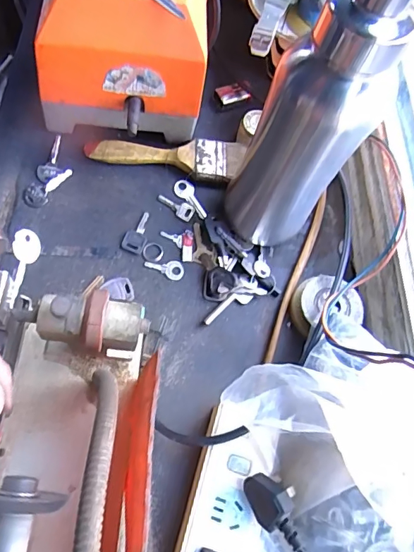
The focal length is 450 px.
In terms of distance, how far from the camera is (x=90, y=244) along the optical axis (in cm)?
43.5

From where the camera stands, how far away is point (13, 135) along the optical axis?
44.9 cm

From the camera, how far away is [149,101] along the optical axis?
16.55 inches

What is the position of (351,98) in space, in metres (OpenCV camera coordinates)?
(0.093, -0.115, 0.282)

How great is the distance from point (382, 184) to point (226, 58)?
253 mm

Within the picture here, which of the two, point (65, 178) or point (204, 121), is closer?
point (65, 178)

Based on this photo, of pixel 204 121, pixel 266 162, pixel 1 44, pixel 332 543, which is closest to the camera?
pixel 332 543

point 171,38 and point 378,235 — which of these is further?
point 378,235

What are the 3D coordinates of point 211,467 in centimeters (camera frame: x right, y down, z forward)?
(0.2, 14.2, 37.1)

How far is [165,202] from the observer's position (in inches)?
18.30

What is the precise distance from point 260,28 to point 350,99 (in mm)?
224

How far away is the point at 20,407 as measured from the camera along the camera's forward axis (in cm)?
34.2

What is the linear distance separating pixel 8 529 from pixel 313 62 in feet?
1.060

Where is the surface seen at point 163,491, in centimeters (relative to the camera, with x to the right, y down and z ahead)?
(-3.6, 16.8, 38.8)

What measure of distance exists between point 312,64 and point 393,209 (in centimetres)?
19.7

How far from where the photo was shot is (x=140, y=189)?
0.465 meters

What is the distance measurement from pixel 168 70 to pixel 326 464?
347mm

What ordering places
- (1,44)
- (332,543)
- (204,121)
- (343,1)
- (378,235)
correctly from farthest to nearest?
1. (1,44)
2. (204,121)
3. (378,235)
4. (332,543)
5. (343,1)

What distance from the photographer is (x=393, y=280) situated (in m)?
0.420

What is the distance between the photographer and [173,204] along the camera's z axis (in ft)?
1.527

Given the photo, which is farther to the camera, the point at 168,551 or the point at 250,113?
the point at 250,113

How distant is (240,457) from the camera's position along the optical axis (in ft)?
1.239

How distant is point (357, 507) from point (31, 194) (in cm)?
38.1
